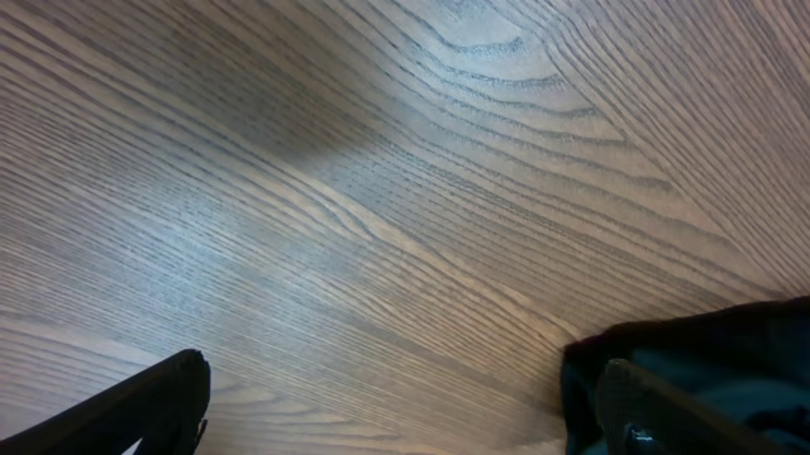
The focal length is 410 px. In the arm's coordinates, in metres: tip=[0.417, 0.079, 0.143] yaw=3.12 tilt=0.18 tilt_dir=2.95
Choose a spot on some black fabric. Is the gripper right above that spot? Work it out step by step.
Black fabric: at (729, 354)
Going straight down, the gripper lands at: (359, 163)
Error right in the picture ≈ 0.279 m
Error up in the picture ≈ -0.160 m
Picture right, in the arm's axes = (cos(yaw), sin(yaw)) = (cos(3.12), sin(3.12)) = (-1.000, 0.022)
Picture up, in the arm's axes = (-sin(yaw), cos(yaw)) = (-0.022, -1.000)
Move = error right × picture right + error up × picture up = 0.279 × (-1.000, 0.022) + (-0.160) × (-0.022, -1.000) = (-0.275, 0.166) m
Target = tip + move = (0.417, 0.079) + (-0.275, 0.166) = (0.142, 0.245) m
Length of the move = √((-0.275)² + 0.166²) = 0.321 m
Lined up (within 0.02 m)? 0.321 ≥ 0.02, so no
